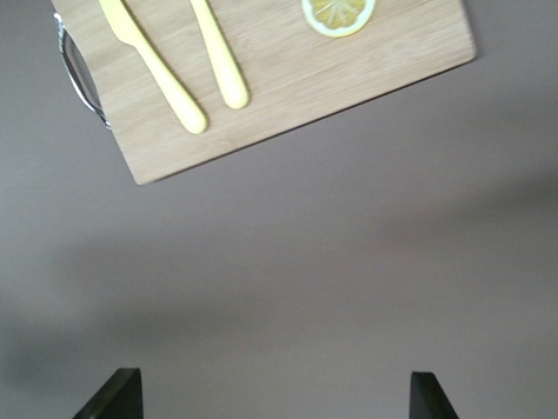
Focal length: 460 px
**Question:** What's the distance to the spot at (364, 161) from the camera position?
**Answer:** 15.9 in

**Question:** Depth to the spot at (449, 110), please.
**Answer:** 14.6 in

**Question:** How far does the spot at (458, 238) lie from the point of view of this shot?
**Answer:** 15.7 in

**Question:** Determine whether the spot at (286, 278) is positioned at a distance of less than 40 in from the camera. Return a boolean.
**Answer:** true

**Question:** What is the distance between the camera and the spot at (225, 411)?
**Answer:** 20.8 in

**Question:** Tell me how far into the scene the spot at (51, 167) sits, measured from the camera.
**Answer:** 19.4 in

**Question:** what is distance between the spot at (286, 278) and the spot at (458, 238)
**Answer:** 6.7 in

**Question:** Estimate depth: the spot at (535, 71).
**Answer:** 13.6 in

